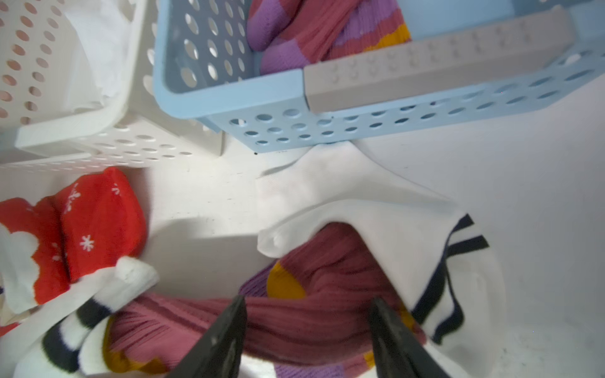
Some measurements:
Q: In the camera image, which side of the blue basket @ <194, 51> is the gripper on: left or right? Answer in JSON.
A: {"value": "right"}
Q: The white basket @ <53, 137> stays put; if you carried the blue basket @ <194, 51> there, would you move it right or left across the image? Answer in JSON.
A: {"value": "left"}
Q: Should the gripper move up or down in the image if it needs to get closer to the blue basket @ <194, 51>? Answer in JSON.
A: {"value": "up"}
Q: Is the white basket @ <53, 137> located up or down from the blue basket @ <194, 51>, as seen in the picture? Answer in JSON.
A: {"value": "down"}
